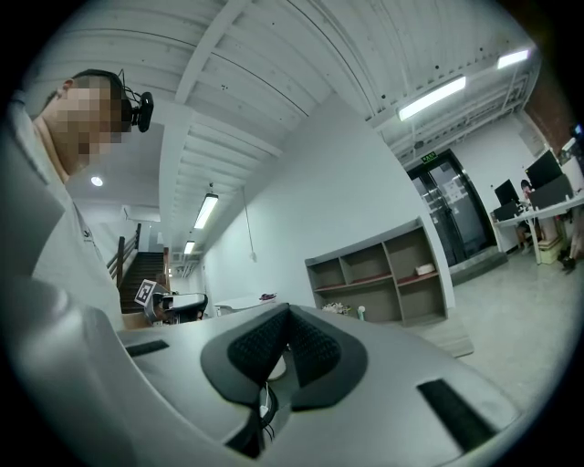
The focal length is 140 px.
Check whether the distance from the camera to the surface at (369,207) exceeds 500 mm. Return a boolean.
true
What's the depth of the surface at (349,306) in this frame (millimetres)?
912 mm
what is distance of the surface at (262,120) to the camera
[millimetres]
1255 mm
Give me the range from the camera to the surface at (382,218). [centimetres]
82.7 cm
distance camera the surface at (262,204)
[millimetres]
1788 mm
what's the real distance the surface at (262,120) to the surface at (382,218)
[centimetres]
152.9 cm
